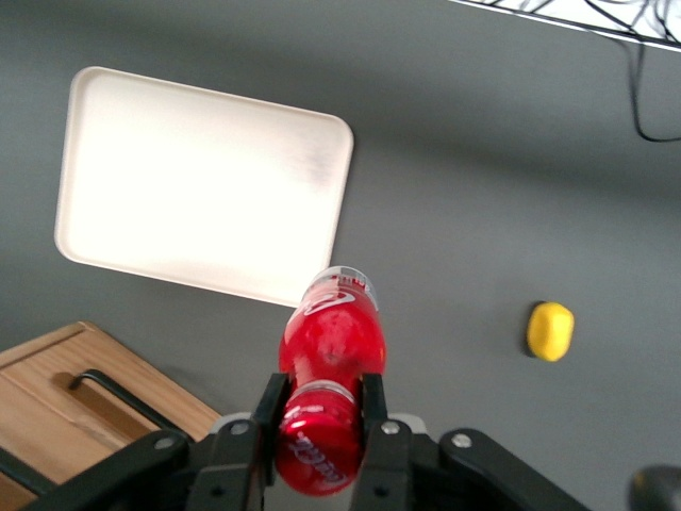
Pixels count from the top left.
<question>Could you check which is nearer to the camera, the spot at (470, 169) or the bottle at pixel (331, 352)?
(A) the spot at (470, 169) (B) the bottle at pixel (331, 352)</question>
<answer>(B) the bottle at pixel (331, 352)</answer>
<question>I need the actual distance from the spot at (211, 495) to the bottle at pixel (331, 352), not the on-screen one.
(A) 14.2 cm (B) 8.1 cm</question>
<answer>(B) 8.1 cm</answer>
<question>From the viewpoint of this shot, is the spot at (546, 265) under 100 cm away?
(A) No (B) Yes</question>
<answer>(B) Yes</answer>
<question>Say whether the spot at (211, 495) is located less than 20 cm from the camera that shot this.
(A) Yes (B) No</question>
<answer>(A) Yes</answer>
